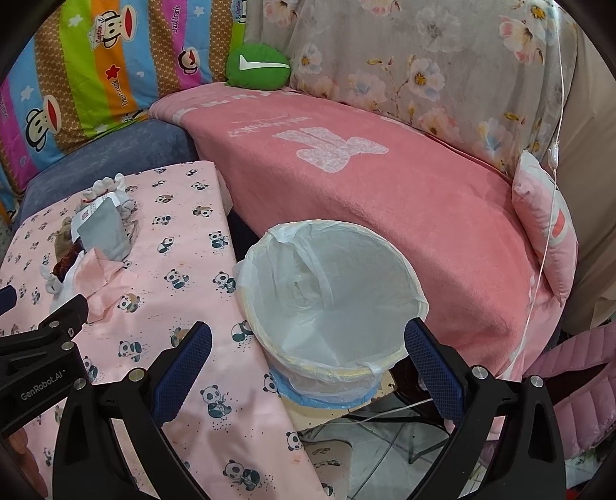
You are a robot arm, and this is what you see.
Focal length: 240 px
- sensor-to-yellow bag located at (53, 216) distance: Not in this picture
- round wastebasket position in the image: (327, 369)
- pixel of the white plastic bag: (331, 292)
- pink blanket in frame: Yes
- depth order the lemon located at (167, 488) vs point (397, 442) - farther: Not in view
